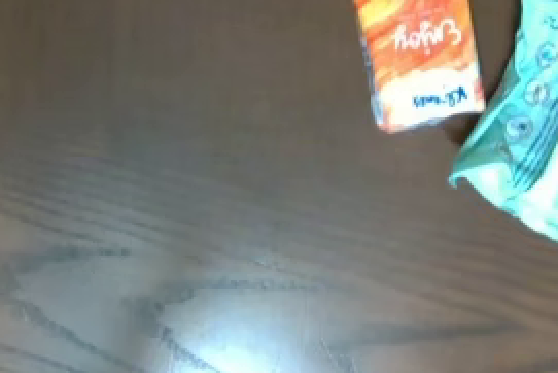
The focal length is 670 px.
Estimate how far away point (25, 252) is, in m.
0.392
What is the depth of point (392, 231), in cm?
36.9
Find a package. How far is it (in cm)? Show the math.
Pixel: (414, 13)
Edge pixels: (365, 56), (473, 36)
Size in pixels = sqrt((473 - 365)^2 + (56 - 36)^2) = 110 px
Physical size: about 5.0 cm
Distance = focal length * physical size / size in pixels = 670 * 5.0 / 110 = 30.5 cm
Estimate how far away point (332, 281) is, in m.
0.378
